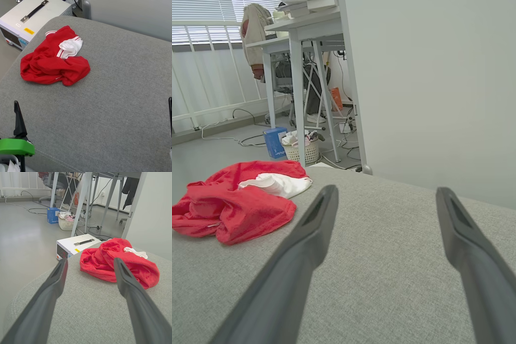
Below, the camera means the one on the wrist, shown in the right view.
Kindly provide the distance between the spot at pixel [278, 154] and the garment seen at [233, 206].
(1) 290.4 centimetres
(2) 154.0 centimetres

(2) 154.0 centimetres

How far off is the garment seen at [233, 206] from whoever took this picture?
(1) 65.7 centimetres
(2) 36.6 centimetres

(2) 36.6 centimetres

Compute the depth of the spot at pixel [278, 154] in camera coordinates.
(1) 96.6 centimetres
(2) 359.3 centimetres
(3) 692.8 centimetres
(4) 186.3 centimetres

(4) 186.3 centimetres

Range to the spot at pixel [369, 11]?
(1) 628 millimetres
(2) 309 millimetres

(1) 628 millimetres

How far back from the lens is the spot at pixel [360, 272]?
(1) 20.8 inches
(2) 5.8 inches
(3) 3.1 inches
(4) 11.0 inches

(4) 11.0 inches

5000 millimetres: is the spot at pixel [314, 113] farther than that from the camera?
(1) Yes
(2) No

(2) No

